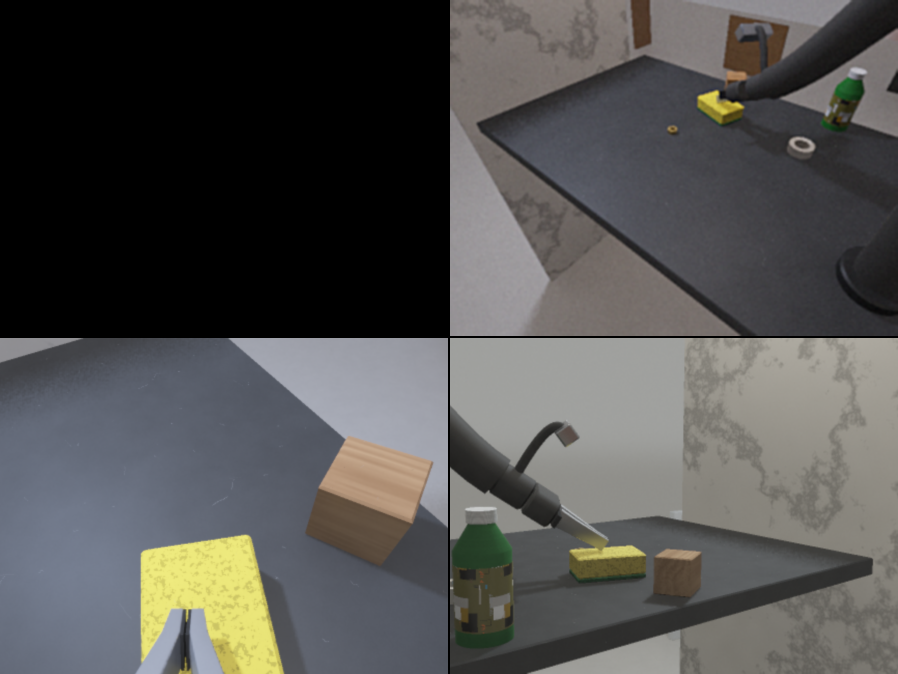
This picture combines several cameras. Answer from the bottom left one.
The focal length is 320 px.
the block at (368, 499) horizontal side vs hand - Right.
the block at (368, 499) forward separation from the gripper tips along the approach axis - 0.046m.
